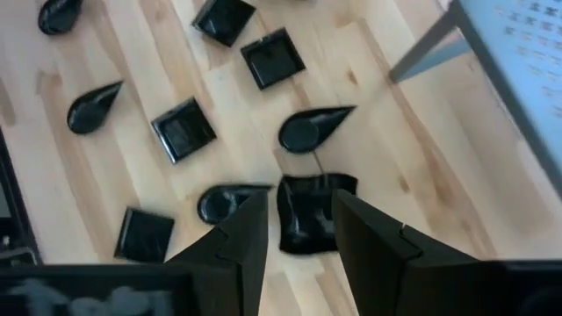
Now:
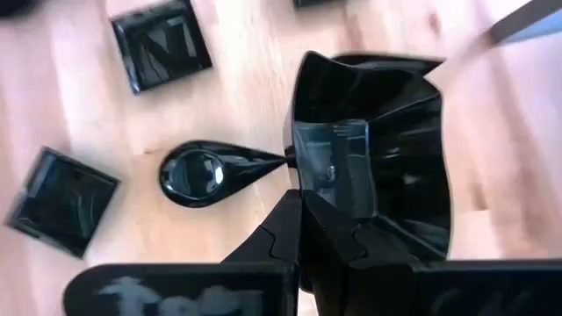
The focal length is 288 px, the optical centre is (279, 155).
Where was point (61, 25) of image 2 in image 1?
[119, 129]
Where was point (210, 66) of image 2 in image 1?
[215, 136]
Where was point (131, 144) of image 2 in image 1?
[176, 194]
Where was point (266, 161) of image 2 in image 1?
[260, 188]
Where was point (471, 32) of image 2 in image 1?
[378, 77]
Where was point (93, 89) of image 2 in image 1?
[146, 165]
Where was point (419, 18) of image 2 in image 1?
[341, 76]
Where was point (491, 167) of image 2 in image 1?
[407, 163]
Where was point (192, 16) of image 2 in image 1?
[197, 107]
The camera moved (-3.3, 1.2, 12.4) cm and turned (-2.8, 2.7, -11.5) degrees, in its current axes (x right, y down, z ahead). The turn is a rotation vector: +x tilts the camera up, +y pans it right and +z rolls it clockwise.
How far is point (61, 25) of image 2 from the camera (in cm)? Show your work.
Match in image 1: (119, 129)
Lens distortion: small
Corrected for the turn = (119, 129) rotated by (2.8, -2.7, 11.5) degrees = (110, 80)
Parallax in y = 80 - 25 = 55 px
Pixels from centre = 80 - 155 = -75 px
Depth = (focal length * move down - pixels from centre * move ahead) / parallax = (288 * 1.2 - (-75) * 12.4) / 55 = (345.6 - (-930)) / 55 = 1275.6 / 55 = 23.2 cm
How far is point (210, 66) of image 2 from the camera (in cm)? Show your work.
Match in image 1: (215, 136)
Lens distortion: small
Corrected for the turn = (215, 136) rotated by (2.8, -2.7, 11.5) degrees = (207, 108)
Parallax in y = 108 - 66 = 42 px
Pixels from centre = 108 - 155 = -47 px
Depth = (focal length * move down - pixels from centre * move ahead) / parallax = (288 * 1.2 - (-47) * 12.4) / 42 = (345.6 - (-582.8)) / 42 = 928.4 / 42 = 22.1 cm
